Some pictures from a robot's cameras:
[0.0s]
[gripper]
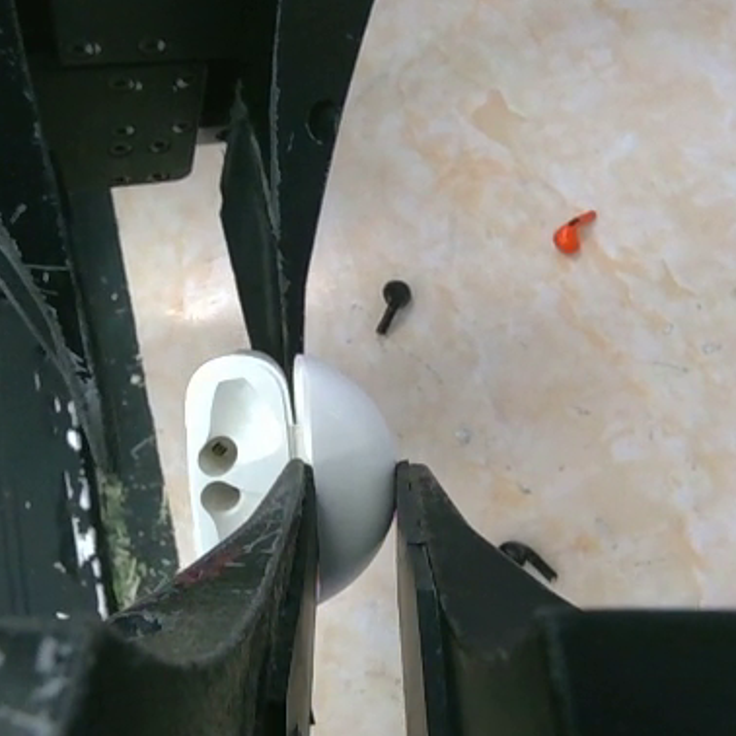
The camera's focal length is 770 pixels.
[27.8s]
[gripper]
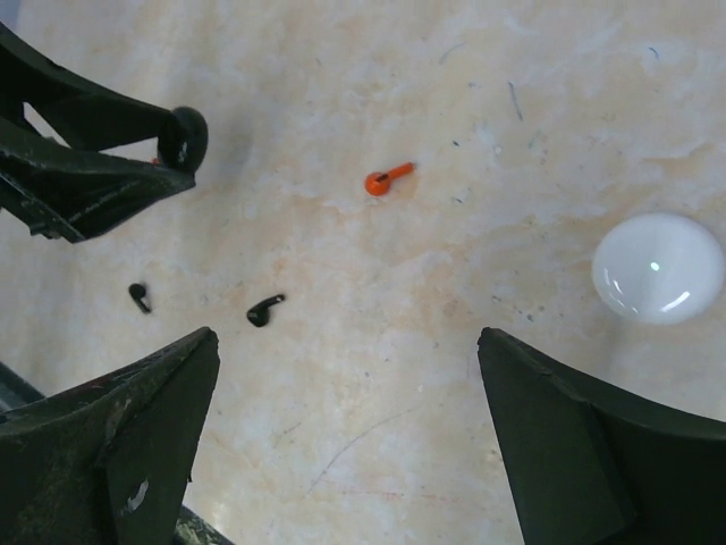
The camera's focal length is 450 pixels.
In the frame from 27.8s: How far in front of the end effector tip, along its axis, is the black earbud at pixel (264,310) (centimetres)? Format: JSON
{"value_cm": 10.9}
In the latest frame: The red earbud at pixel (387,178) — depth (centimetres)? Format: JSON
{"value_cm": 27.1}
